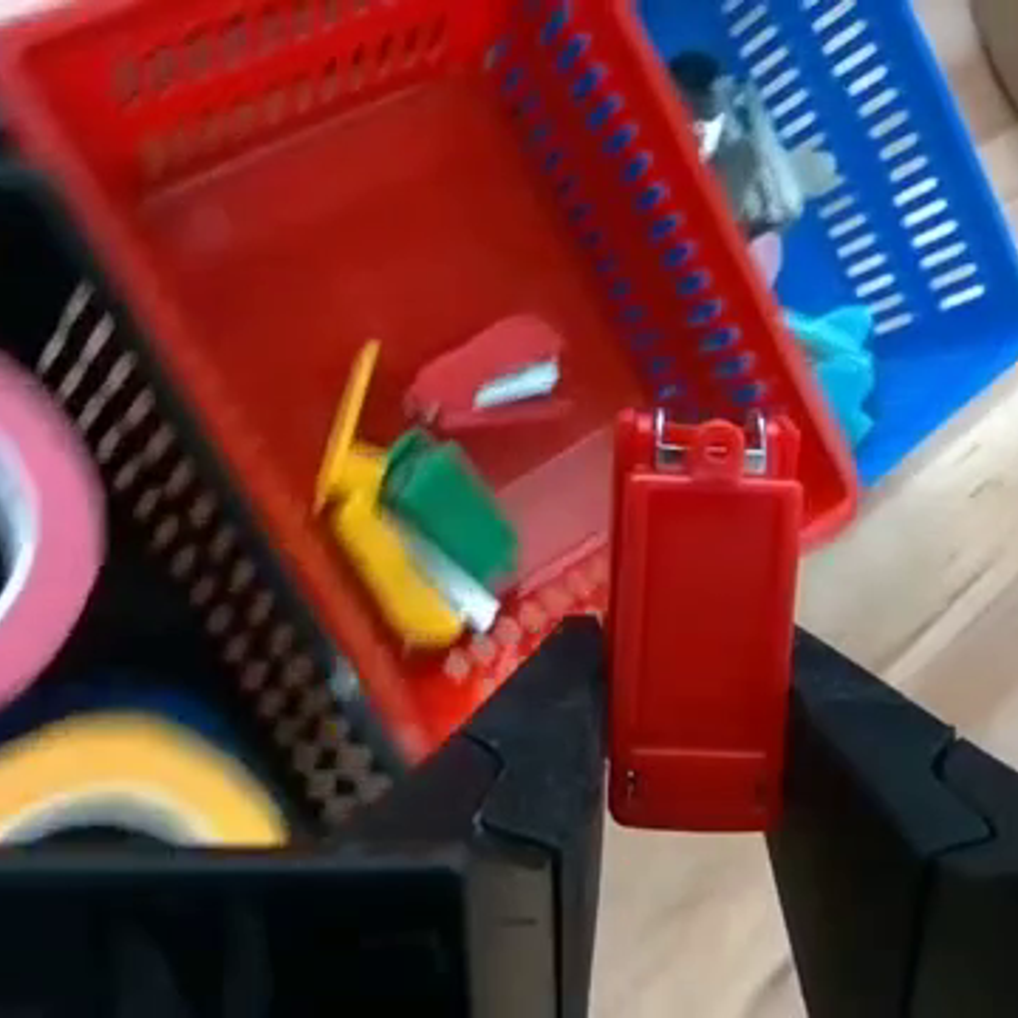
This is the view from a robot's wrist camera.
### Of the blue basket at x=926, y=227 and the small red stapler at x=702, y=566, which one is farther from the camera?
the blue basket

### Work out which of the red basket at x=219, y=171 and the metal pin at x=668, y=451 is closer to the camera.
the metal pin

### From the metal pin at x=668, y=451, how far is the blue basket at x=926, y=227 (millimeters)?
226 mm

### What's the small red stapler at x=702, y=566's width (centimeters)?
1.7 cm

